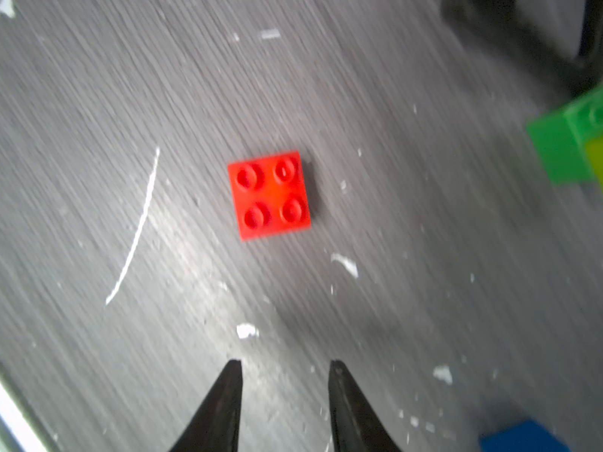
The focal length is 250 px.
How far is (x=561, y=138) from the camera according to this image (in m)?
0.12

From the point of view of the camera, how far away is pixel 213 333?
128 millimetres

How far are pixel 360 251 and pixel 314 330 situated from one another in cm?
4.4

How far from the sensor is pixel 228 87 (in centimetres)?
12.3

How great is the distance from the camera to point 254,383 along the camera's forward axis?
0.13 metres

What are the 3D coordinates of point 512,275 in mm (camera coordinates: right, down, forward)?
(107, 23, 131)

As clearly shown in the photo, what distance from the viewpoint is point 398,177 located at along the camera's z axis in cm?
12.7

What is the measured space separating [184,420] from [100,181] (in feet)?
0.40

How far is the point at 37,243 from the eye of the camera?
123mm

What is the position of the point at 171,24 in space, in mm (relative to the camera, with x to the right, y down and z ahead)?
(-63, -90, 120)

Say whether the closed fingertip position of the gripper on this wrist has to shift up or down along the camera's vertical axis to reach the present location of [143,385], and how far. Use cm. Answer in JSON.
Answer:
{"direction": "down", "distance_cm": 2.5}

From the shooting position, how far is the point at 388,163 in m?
0.13

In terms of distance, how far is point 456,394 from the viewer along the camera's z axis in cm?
13.3

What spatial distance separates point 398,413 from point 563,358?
0.292ft

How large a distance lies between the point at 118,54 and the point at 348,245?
14.1cm

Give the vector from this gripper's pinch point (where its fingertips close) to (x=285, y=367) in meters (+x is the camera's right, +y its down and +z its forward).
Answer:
(-0.007, 0.017, 0.035)

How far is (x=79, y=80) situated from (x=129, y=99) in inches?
1.00

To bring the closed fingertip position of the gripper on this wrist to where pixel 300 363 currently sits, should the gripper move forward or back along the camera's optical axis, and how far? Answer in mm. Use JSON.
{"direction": "forward", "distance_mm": 35}

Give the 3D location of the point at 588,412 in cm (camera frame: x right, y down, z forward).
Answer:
(15.0, 9.1, 13.6)

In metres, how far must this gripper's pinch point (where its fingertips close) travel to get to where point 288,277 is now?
0.04

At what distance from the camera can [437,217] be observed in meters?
0.13

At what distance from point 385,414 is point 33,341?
18.4cm
